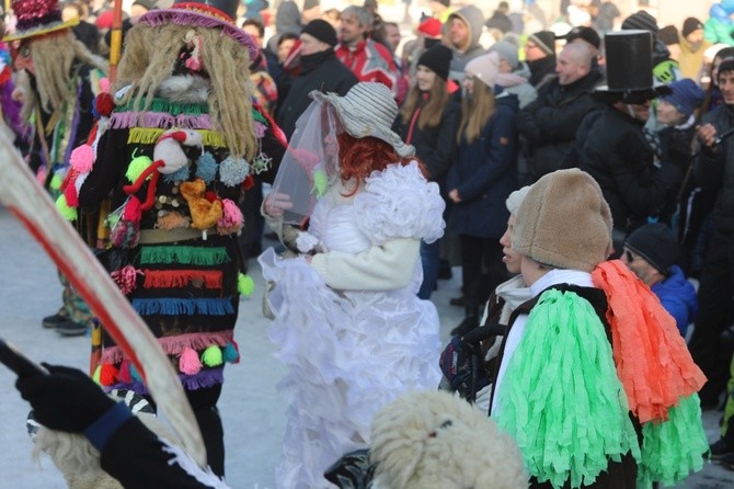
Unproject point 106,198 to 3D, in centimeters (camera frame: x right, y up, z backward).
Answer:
(-107, 19, -765)

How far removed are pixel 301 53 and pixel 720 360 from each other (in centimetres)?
481

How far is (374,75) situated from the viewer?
1590 centimetres

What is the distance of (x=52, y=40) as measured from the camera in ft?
38.8

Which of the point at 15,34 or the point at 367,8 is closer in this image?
the point at 15,34

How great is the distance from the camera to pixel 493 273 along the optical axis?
1333 centimetres

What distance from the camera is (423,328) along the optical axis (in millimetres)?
7513

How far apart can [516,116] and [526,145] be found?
0.22 m

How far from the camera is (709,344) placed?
1115 cm

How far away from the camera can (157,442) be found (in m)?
3.32

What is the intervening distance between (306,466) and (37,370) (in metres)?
4.32

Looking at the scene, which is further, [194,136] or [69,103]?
[69,103]

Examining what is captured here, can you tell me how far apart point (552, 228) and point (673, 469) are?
0.83m

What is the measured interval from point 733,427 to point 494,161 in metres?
3.95

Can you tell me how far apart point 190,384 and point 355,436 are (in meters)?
0.84

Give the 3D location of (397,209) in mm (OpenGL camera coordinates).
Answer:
(117, 134, -7195)

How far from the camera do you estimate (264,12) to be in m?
26.1

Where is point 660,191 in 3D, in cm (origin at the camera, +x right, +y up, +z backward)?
(174, 32, -1099)

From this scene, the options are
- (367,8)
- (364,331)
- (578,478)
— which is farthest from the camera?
(367,8)

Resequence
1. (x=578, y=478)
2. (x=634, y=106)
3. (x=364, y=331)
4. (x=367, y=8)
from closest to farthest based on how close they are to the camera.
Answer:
(x=578, y=478), (x=364, y=331), (x=634, y=106), (x=367, y=8)

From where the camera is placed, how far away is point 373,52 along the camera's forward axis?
54.4 ft

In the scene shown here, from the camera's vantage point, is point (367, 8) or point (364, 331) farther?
point (367, 8)

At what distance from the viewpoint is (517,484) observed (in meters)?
3.21
